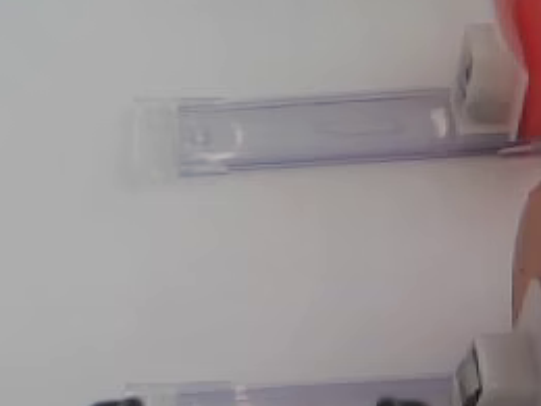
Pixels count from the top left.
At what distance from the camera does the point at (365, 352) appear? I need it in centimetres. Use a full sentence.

Relative to the camera, the point at (365, 352) sits at a depth of 34.6 cm.

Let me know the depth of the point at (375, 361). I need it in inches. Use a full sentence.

The point at (375, 361) appears at a camera distance of 13.5 in.

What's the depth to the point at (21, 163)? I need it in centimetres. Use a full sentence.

Seen from the camera, the point at (21, 163) lies at a depth of 40.1 cm.

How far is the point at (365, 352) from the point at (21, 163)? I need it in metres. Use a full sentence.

As the crow flies, the point at (365, 352) to the point at (21, 163) is 0.156 m.

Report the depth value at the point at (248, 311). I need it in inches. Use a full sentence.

The estimated depth of the point at (248, 311) from the camera is 14.1 in.

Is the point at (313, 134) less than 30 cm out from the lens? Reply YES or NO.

NO

